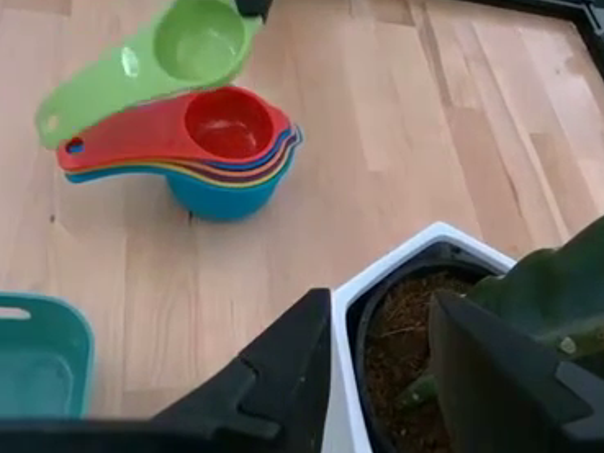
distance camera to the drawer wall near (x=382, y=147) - no drawer wall visible
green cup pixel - (x=157, y=51)
